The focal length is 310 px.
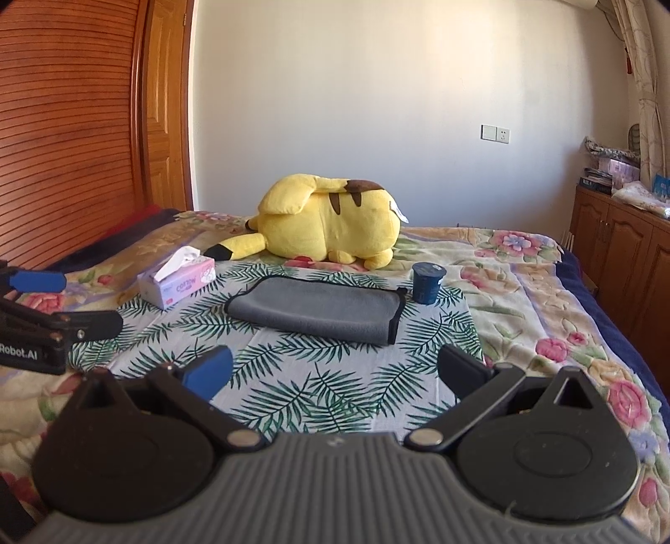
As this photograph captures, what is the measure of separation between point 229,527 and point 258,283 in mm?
613

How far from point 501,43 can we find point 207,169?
2021 millimetres

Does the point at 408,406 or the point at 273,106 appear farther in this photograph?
the point at 273,106

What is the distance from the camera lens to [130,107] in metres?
0.788

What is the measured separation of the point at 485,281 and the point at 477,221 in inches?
42.74

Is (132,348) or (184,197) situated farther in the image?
(184,197)

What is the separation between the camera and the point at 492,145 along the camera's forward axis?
146.4cm

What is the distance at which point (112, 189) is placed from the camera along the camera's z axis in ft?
2.654

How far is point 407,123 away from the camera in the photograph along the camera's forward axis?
1531 mm

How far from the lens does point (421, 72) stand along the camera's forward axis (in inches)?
54.75

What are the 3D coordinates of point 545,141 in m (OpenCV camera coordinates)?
(1.194, -0.766, 1.357)

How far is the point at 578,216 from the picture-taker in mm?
1394

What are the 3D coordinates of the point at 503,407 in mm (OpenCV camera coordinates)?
(45, 36, 69)

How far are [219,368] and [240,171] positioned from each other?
77.75 inches

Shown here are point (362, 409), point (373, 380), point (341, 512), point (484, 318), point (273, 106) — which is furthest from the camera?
point (273, 106)

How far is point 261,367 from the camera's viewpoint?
0.412 metres

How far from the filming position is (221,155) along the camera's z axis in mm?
1840

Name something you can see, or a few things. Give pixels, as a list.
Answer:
- wooden wardrobe [76,126]
